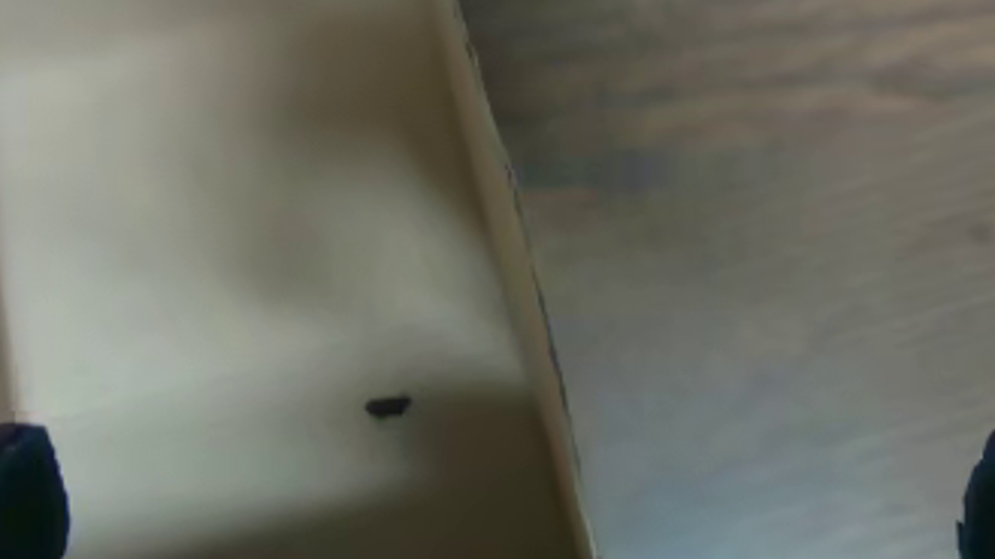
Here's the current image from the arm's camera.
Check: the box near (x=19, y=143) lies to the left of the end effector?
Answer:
yes
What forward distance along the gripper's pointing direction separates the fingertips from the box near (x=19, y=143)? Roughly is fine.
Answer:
17 centimeters
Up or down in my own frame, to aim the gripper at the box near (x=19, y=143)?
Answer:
down
